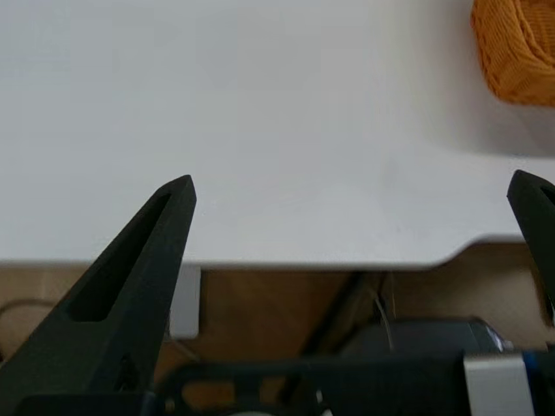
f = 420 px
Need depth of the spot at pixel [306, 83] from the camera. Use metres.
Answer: 0.364 metres.
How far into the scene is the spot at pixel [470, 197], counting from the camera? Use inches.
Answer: 13.5 inches.
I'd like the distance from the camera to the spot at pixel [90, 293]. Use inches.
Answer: The depth is 3.3 inches.
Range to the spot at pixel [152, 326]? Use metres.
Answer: Looks like 0.091 metres.
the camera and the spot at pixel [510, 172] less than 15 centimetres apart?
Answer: no
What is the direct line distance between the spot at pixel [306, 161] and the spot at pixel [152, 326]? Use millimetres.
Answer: About 260 millimetres.
